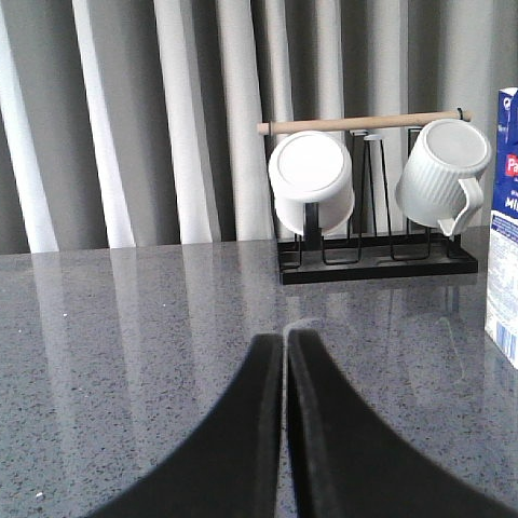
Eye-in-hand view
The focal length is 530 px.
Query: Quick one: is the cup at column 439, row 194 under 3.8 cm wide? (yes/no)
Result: no
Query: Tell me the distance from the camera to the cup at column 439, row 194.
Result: 55.3 cm
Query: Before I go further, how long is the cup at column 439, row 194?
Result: 11.7 cm
